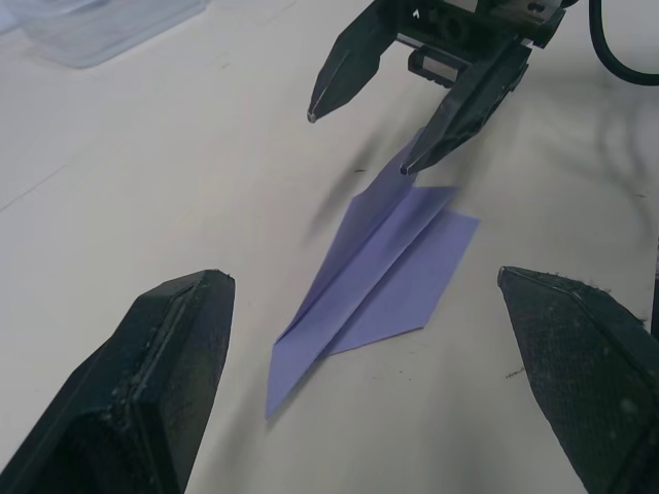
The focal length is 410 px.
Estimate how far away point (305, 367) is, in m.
0.17
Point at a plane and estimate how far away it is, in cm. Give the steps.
Location: (382, 268)
Endpoints: (319, 269), (424, 325)
Apparent size = √((424 − 319)² + (325 − 269)²) = 119 px
Actual size ≈ 5.8 cm
Depth = focal length × actual size ÷ apparent size = 410 × 5.8 ÷ 119 = 20.0 cm
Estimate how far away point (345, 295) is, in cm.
19.4
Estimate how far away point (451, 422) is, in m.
0.15
